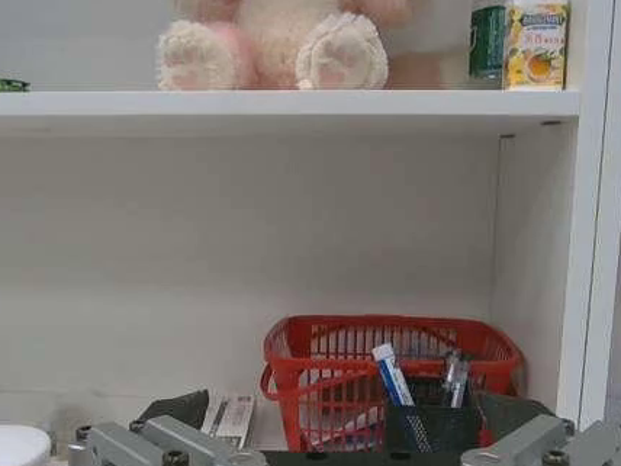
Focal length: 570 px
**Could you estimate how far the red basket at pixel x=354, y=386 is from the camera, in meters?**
about 0.507 m

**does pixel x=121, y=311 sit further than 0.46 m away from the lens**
yes

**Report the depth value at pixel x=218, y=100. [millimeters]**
about 443 mm

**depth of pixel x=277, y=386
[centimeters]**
about 53.6 cm

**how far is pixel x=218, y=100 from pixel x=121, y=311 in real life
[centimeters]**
about 37.5 cm

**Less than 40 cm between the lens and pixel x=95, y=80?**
no

